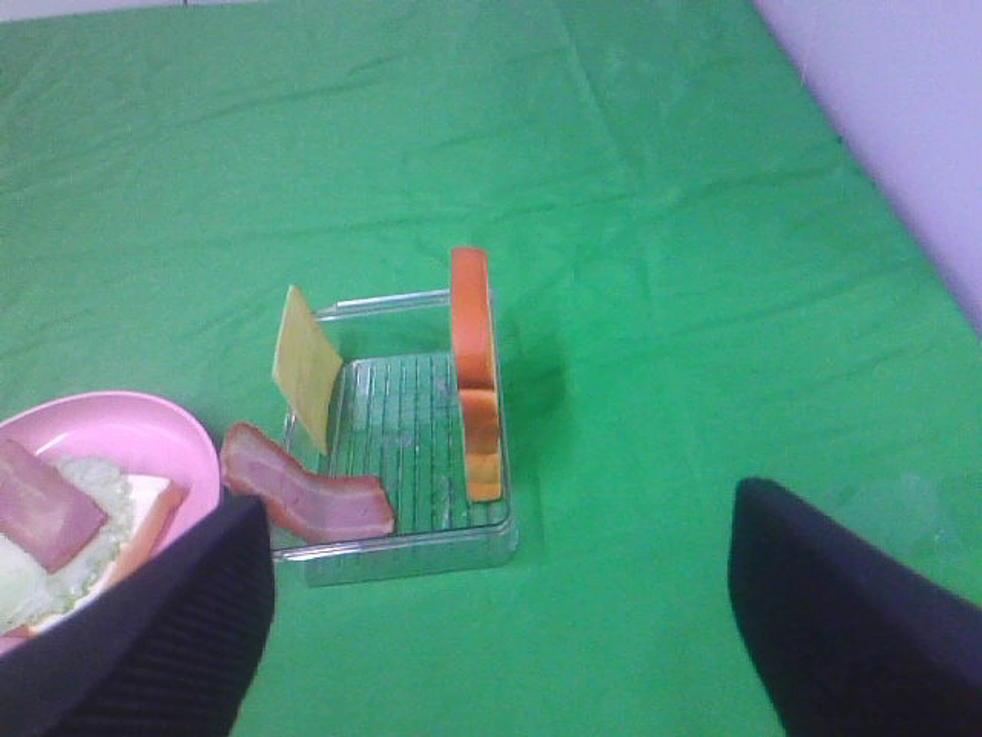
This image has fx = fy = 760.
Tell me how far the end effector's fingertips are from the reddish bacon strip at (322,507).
The reddish bacon strip at (322,507) is 34.0 cm away.
